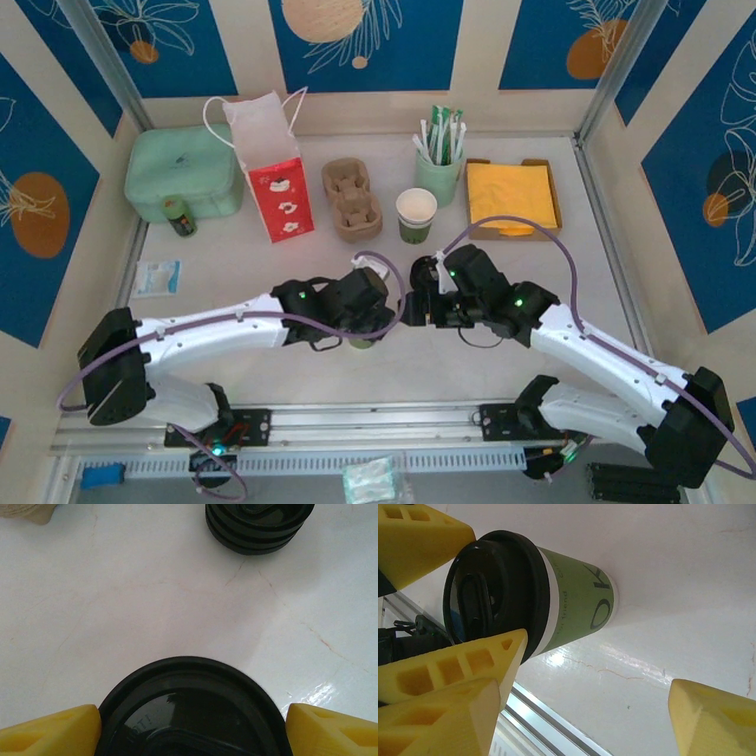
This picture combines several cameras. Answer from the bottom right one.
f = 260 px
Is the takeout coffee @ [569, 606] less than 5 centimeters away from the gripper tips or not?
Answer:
No.
